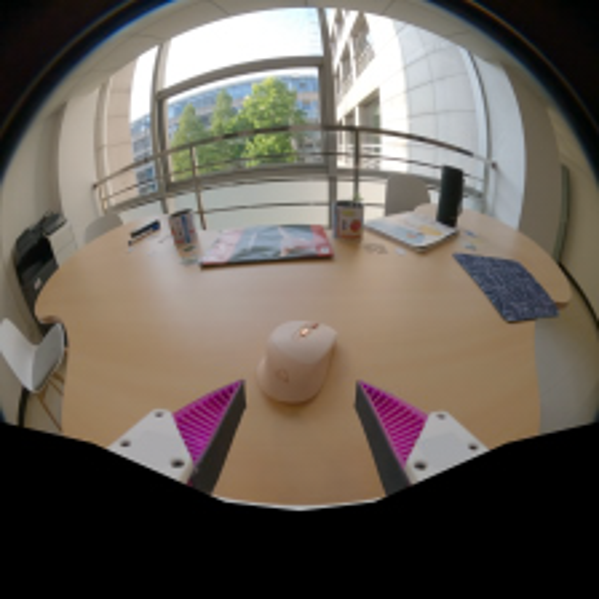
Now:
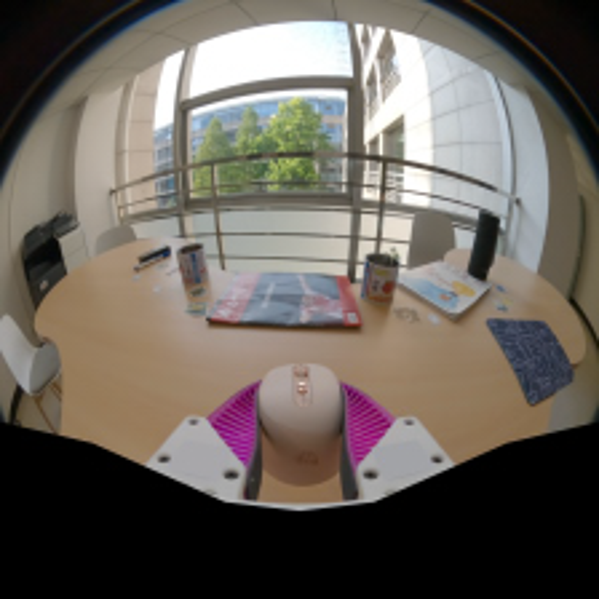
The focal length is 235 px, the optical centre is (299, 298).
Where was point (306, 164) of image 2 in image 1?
[282, 141]
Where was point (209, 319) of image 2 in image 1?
[202, 264]
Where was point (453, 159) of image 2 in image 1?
[429, 127]
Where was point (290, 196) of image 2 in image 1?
[268, 170]
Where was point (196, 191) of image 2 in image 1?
[176, 174]
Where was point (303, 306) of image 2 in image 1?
[282, 246]
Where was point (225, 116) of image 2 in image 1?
[199, 102]
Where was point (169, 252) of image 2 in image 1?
[159, 225]
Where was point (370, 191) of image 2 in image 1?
[345, 159]
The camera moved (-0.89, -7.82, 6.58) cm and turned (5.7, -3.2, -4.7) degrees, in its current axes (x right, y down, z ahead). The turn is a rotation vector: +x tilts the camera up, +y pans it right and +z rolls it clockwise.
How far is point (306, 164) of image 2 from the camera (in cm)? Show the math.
In image 1: (282, 141)
Lens distortion: too large to triangulate
Depth by eye ~ 153.5 cm
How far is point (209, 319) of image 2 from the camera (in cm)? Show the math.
In image 1: (202, 264)
Lens distortion: too large to triangulate
Depth by eye ~ 41.0 cm
